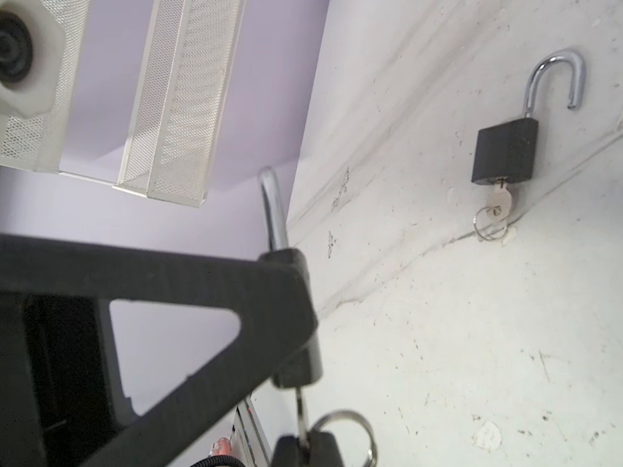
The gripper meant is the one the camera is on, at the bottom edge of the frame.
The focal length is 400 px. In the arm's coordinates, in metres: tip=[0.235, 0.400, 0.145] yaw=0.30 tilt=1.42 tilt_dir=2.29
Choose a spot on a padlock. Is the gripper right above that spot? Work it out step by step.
Padlock: pixel (503, 152)
Spot straight below the gripper: (298, 453)
Error right in the picture: about 0.007 m
Error up in the picture: about 0.133 m
Picture right, in the arm's axes = (cos(yaw), sin(yaw)) = (cos(0.30), sin(0.30)) = (0.955, 0.296)
Picture up, in the arm's axes = (-sin(yaw), cos(yaw)) = (-0.296, 0.955)
Move = error right * picture right + error up * picture up = 0.007 * (0.955, 0.296) + 0.133 * (-0.296, 0.955) = (-0.033, 0.129) m
Target = tip + move = (0.235, 0.400) + (-0.033, 0.129) = (0.202, 0.529) m
Distance to move = sqrt((-0.033)^2 + 0.129^2) = 0.133 m
Lined up (within 0.02 m)? 0.133 >= 0.02, so no
